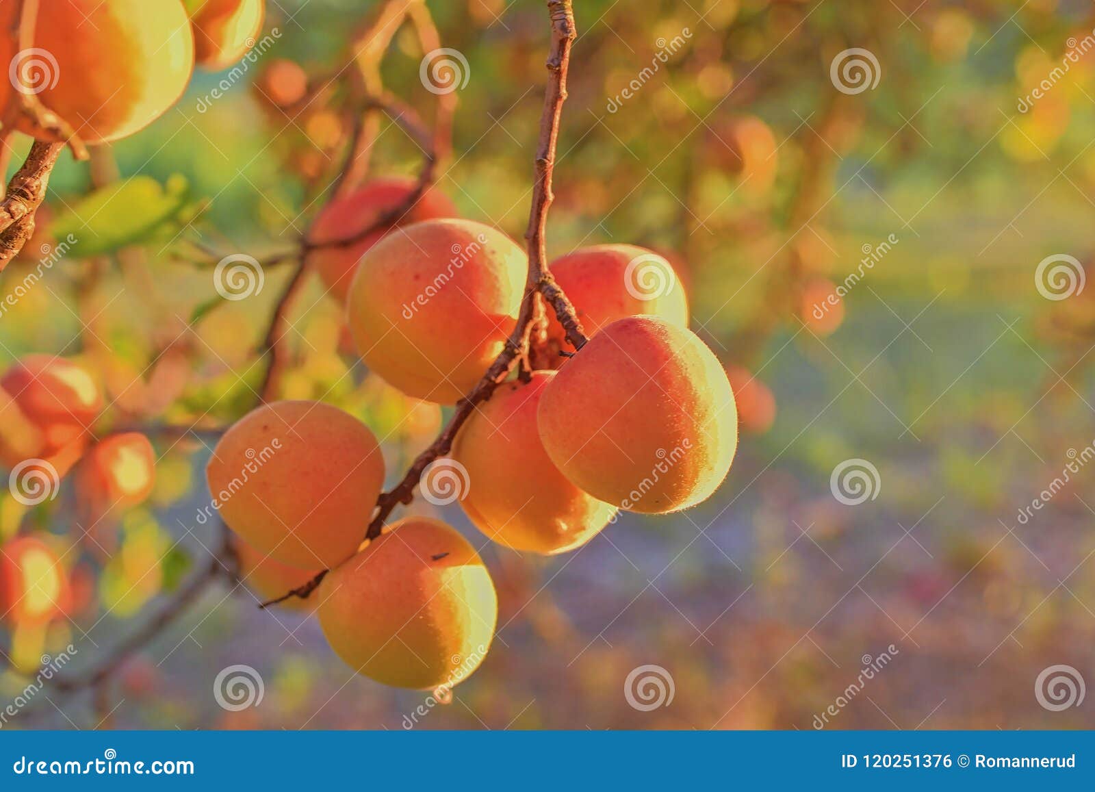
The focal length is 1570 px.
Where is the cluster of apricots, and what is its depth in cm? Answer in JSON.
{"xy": [501, 450], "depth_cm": 39.0}
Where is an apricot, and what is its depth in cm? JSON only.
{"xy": [640, 416], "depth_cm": 35.6}
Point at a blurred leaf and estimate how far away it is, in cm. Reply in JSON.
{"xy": [127, 215], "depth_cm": 46.9}
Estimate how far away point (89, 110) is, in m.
0.350
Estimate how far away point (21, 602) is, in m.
0.582
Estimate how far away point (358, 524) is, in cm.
41.0
